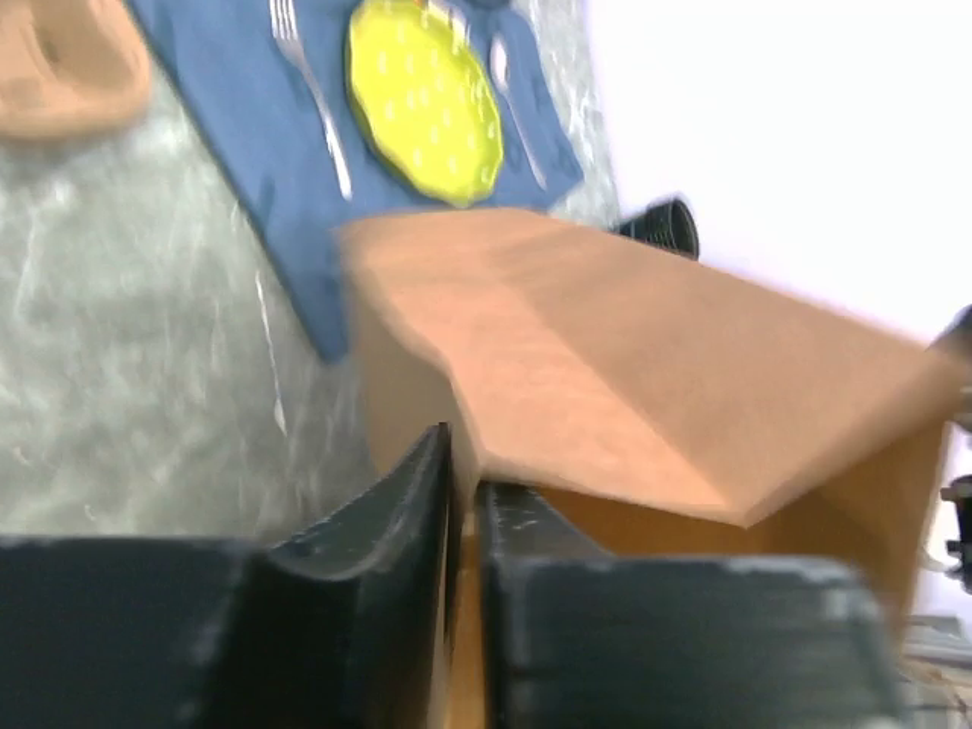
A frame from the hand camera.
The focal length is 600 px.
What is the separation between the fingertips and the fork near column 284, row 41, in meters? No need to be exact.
Close to 0.43 m.
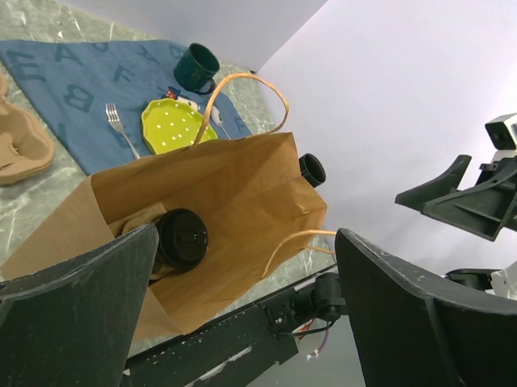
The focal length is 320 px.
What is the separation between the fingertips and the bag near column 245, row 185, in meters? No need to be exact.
Close to 0.29 m.
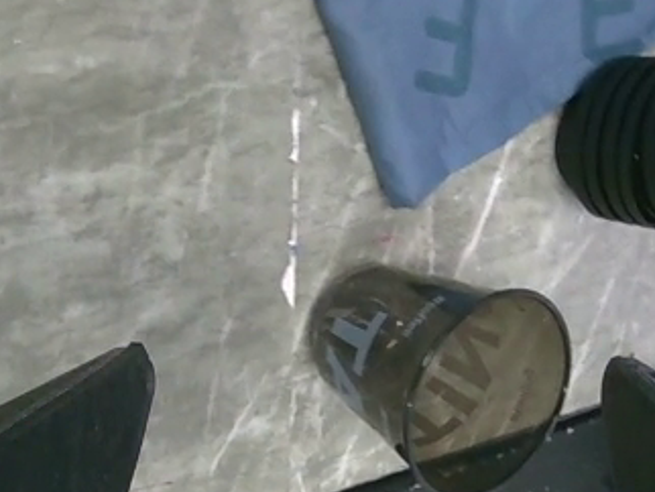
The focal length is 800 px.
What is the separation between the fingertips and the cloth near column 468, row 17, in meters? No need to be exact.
Close to 0.26 m.
